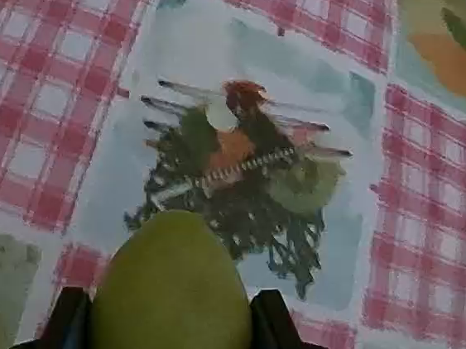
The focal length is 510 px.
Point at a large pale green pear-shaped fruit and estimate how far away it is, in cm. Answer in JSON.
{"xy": [171, 322], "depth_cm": 10.1}
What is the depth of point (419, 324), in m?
0.20
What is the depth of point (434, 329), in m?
0.20
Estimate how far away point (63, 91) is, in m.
0.19
